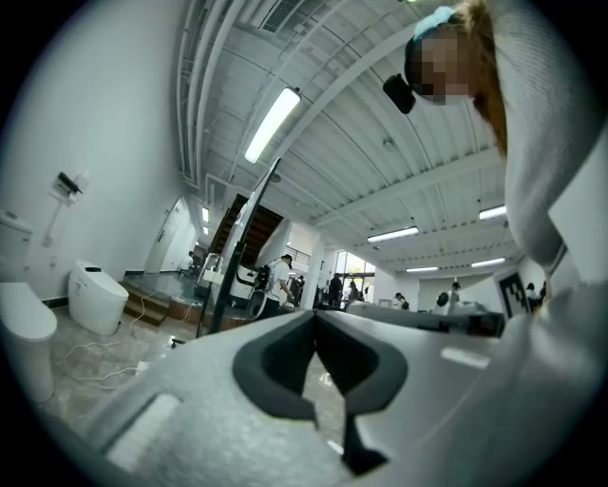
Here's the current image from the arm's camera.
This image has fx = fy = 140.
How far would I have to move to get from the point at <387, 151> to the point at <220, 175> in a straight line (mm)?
2976 mm.
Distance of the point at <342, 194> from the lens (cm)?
252.0 cm.
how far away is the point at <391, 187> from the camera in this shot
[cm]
201.5 cm.
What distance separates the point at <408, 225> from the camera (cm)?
283.5 cm.
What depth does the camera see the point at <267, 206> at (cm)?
302.0 cm.
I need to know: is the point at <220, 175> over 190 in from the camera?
No.
